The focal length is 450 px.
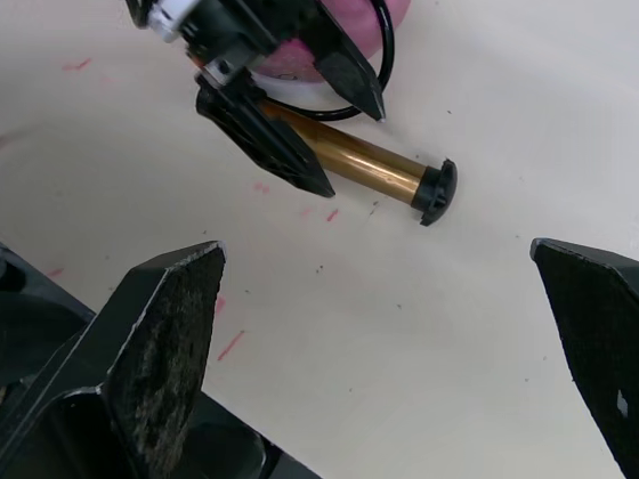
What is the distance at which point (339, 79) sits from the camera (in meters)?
0.25

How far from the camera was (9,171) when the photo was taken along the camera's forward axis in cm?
30.0

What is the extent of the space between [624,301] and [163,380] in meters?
0.07

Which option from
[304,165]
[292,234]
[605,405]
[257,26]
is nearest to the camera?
[605,405]

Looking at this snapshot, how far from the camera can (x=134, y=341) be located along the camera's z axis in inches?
2.48

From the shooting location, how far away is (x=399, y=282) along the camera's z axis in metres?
0.28

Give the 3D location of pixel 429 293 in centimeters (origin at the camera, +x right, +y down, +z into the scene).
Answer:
(7.0, 3.4, 28.2)

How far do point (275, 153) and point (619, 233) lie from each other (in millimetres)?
252

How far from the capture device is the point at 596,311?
0.08 m

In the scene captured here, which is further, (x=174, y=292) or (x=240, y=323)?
(x=240, y=323)

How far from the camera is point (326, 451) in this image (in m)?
0.24

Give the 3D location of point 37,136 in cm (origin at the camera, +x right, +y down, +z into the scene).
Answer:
(-19.5, -7.2, 31.2)

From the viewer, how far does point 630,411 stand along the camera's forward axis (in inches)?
2.67

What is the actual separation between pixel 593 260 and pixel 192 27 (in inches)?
6.92

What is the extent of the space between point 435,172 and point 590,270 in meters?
0.22

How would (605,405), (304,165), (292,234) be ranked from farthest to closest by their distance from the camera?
(292,234) > (304,165) > (605,405)

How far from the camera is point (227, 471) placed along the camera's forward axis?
431 mm

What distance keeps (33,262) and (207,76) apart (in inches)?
6.67

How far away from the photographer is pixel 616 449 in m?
0.07

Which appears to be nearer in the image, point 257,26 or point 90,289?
point 257,26

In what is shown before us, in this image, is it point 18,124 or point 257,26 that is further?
point 18,124

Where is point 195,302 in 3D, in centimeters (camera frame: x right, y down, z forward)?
(-2.3, 1.2, 8.5)

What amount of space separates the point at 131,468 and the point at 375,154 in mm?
261
